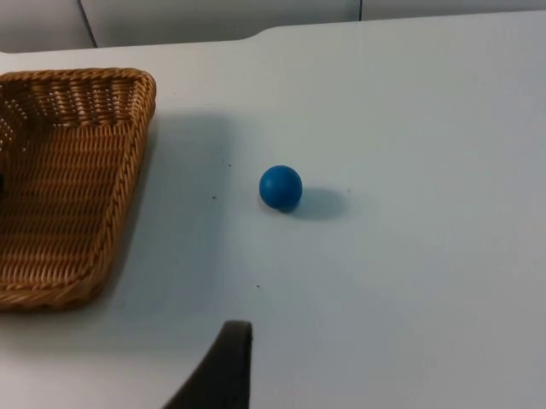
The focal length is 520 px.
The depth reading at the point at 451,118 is 0.559m.
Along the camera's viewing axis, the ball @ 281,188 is 0.462m out.
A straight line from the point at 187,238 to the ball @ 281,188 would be 0.098m long.
